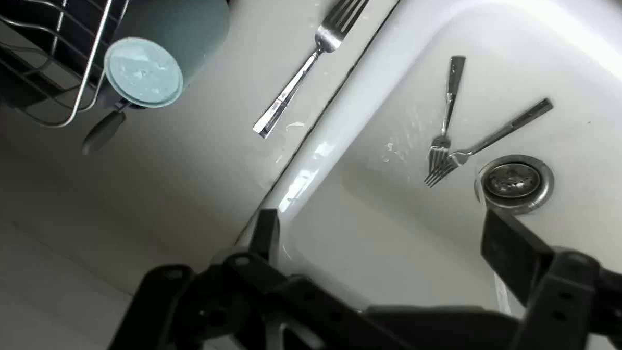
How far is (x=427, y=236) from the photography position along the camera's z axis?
2.218ft

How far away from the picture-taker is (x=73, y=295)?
0.55 m

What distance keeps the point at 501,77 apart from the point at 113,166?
1.832 feet

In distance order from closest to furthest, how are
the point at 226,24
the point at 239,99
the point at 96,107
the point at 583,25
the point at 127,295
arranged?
1. the point at 583,25
2. the point at 226,24
3. the point at 239,99
4. the point at 96,107
5. the point at 127,295

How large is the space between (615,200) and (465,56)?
0.33 m

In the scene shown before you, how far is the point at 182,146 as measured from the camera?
0.50m

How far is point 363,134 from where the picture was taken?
59.8 centimetres

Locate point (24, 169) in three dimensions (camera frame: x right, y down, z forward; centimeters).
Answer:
(-44.5, -0.9, 59.3)

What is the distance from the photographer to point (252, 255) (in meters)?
0.12

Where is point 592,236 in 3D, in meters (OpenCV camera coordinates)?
(0.464, 0.102, 0.632)

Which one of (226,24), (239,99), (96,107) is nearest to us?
(226,24)

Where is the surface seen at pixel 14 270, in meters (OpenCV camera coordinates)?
(-0.410, 0.133, 0.528)

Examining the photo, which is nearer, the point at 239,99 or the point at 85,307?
the point at 239,99

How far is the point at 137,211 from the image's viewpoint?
1.908 feet

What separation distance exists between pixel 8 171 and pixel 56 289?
0.682 feet

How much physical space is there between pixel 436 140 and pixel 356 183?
0.481 feet

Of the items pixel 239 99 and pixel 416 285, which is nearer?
pixel 239 99

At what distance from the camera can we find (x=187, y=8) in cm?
31.4

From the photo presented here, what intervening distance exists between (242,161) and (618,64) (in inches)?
15.50

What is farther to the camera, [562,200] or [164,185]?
[562,200]

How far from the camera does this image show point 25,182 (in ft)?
1.96

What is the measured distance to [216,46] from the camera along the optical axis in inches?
14.66

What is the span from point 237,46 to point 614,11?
343 mm
